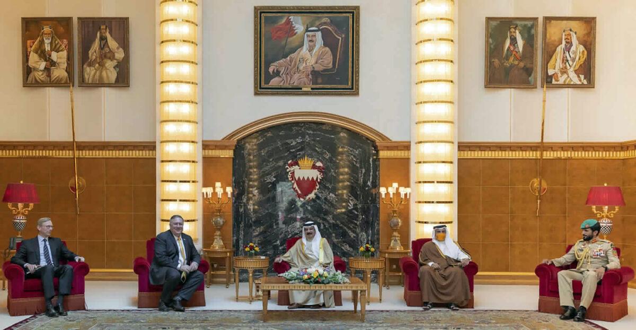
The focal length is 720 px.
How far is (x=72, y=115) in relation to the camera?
40.6 ft

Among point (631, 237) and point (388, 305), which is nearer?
point (388, 305)

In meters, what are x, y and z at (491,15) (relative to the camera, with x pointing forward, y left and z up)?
(12.71, -3.06, 2.64)

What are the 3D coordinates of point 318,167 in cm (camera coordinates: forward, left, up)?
(1248, -1, -5)

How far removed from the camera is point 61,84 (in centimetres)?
1277

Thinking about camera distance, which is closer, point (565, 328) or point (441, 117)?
point (565, 328)

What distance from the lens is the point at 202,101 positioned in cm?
1256

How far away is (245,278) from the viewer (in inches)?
492

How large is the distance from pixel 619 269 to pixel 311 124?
5570 mm

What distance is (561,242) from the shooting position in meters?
12.6

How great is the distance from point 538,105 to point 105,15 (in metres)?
7.85

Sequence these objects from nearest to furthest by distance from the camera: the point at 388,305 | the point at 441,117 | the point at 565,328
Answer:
the point at 565,328 → the point at 388,305 → the point at 441,117

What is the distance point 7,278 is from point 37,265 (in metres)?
0.42

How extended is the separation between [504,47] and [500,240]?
340 cm

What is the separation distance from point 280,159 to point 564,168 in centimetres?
496

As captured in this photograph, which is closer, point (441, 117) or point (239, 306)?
point (239, 306)

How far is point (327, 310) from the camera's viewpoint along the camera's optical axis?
31.6 feet

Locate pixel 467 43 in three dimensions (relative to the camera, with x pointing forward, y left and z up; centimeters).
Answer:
(1270, -264, 214)

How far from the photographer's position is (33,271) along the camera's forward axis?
9.32 m

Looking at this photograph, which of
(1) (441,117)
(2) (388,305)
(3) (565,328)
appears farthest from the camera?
(1) (441,117)

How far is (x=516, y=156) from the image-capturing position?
12.6 m

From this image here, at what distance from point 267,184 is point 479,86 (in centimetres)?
412

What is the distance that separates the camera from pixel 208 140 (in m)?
12.5
